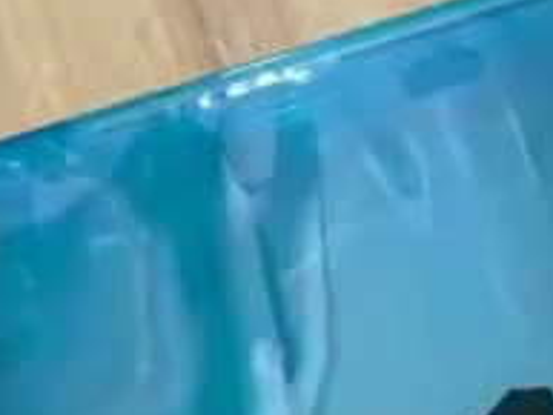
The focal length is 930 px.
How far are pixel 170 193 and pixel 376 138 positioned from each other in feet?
0.109

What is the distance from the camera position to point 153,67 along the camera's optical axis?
0.160 metres

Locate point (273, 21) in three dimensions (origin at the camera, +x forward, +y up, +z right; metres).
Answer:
(0.153, 0.030, 0.000)

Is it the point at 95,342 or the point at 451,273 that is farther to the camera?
the point at 95,342

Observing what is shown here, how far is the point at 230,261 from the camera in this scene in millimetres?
140

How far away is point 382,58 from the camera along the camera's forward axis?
0.459 ft

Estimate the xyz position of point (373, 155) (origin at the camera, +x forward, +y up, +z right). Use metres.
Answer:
(0.136, 0.007, 0.014)

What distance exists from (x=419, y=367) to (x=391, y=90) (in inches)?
1.64

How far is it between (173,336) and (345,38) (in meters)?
0.051

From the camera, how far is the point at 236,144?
14.6 centimetres

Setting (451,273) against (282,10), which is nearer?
(451,273)

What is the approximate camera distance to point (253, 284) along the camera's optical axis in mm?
137

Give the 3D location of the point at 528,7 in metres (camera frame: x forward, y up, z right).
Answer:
(0.133, 0.029, 0.037)

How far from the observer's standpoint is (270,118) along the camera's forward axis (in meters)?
0.145

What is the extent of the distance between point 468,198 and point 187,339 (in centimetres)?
4.5

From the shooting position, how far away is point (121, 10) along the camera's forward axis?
0.547 feet

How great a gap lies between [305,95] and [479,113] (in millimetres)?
27

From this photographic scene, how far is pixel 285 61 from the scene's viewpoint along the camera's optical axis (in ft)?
0.481

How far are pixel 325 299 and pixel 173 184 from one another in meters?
0.032

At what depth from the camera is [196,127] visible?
150 mm
